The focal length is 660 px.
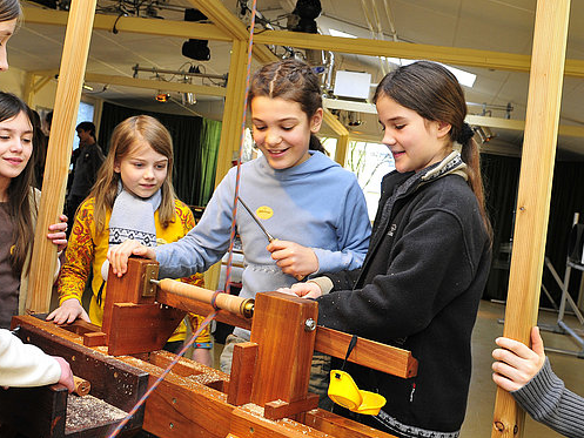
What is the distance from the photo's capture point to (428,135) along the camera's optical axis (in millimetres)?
1291

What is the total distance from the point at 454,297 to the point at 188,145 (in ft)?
45.2

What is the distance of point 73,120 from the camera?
1482mm

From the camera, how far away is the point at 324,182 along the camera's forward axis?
154cm

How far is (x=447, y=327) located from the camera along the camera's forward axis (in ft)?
3.86

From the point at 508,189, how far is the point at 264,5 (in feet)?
23.3

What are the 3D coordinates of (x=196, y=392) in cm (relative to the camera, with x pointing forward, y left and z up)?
(108, 16, -29)

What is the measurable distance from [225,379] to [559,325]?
774cm

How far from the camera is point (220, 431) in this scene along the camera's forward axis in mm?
1037

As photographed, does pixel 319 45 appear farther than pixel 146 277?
Yes

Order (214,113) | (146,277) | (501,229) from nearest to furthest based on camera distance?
1. (146,277)
2. (501,229)
3. (214,113)

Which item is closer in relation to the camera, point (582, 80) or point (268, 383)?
point (268, 383)

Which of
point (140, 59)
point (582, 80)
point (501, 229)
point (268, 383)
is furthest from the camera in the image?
point (501, 229)

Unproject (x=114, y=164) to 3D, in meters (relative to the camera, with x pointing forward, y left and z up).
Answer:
(2.01, 0.55, 0.17)

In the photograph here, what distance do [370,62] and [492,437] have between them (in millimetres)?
8301

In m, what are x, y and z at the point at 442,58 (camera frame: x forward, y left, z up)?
(5.06, -1.14, 1.22)

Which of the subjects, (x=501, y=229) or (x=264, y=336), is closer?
(x=264, y=336)

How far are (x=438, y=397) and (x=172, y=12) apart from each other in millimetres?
6434

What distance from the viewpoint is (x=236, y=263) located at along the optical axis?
5.20m

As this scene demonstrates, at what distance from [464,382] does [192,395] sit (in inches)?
19.2

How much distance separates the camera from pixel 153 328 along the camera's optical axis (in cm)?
133

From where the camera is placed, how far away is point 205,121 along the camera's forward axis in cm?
1461

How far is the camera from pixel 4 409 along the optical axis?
3.64ft
